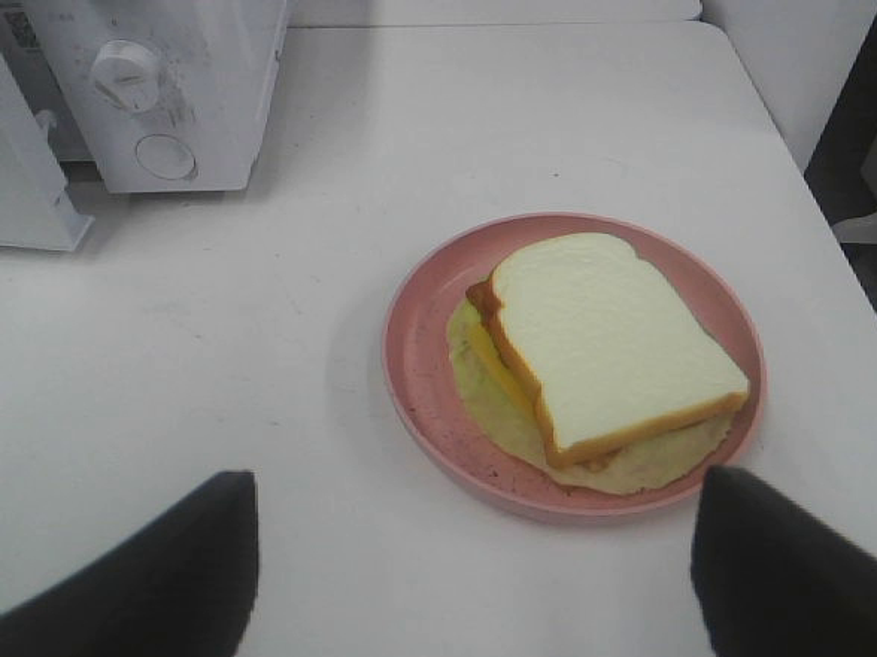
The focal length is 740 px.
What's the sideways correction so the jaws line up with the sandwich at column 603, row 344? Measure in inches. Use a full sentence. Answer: Laterally, the sandwich at column 603, row 344 lies away from the gripper tips by 2.8 inches right.
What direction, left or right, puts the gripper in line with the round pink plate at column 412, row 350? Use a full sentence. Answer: Relative to the gripper, the round pink plate at column 412, row 350 is on the left.
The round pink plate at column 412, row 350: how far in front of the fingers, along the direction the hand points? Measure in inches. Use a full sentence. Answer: In the gripper's forward direction, the gap from the tips to the round pink plate at column 412, row 350 measures 11.8 inches.
